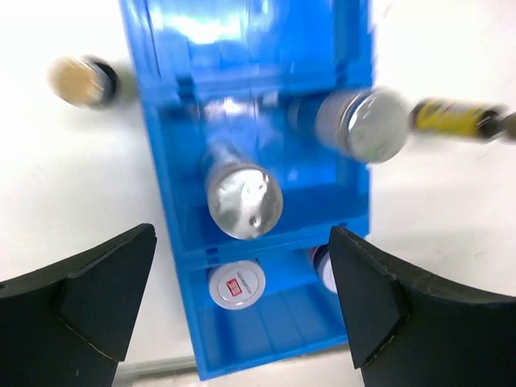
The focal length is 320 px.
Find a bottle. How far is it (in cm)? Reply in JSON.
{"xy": [363, 124], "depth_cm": 24.8}
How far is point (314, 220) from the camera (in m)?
0.331
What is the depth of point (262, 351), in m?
0.368
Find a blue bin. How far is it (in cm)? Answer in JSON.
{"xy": [203, 52], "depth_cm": 34.3}
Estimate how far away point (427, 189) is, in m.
0.472
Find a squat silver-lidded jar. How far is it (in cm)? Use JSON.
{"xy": [244, 193], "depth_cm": 24.5}
